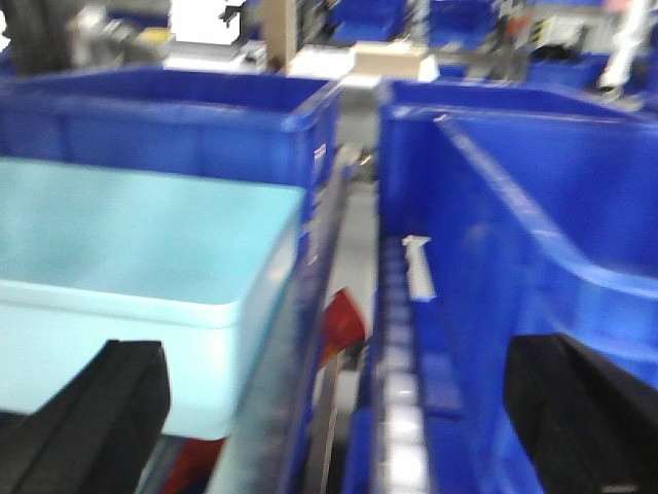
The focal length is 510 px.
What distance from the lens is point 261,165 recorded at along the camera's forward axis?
0.536 meters

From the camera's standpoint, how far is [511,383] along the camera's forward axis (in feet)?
0.368

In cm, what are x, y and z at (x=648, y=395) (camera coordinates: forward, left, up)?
(8.6, -5.4, -2.8)

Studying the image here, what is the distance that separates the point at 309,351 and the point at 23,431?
34.1 centimetres

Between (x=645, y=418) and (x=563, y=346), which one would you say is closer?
(x=645, y=418)

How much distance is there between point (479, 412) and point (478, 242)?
0.115 metres

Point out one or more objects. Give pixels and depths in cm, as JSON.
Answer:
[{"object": "blue bin", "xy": [134, 263], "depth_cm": 50.8}]

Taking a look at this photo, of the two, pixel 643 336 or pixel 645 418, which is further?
pixel 643 336

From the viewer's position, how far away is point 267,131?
516mm

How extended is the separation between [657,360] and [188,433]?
0.852 feet

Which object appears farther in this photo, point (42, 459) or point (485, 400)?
point (485, 400)

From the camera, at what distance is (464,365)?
0.392 m

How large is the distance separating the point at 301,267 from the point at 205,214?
111mm

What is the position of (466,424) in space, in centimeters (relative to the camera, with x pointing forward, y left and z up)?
(36.2, -9.7, -13.8)

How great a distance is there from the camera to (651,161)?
56.8 centimetres

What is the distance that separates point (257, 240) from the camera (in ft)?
1.637

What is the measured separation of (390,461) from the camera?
0.332 meters

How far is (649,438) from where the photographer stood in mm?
78
